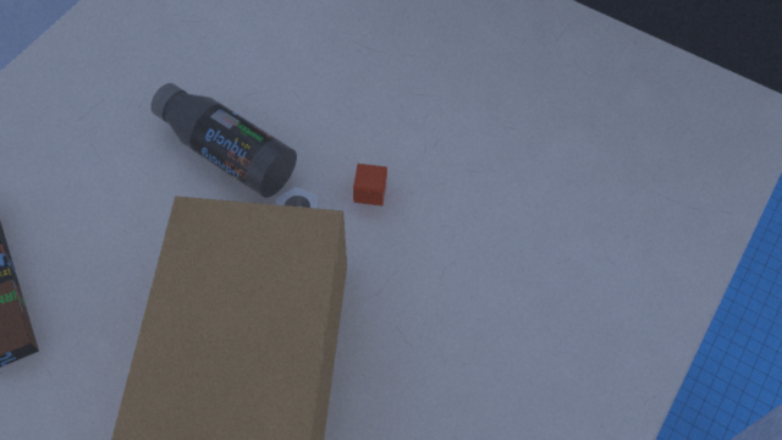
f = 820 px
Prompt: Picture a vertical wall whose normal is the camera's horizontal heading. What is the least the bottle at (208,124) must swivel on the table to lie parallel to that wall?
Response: approx. 36 degrees

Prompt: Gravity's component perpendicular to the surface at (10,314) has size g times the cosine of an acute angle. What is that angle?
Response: approx. 0 degrees

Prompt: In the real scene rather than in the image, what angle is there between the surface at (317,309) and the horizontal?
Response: approx. 0 degrees

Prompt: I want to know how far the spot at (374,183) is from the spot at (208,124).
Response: approx. 137 mm

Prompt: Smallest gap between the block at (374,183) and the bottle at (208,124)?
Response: approx. 49 mm

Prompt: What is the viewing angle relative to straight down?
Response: approx. 30 degrees

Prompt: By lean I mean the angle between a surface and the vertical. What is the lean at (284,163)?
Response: approx. 0 degrees

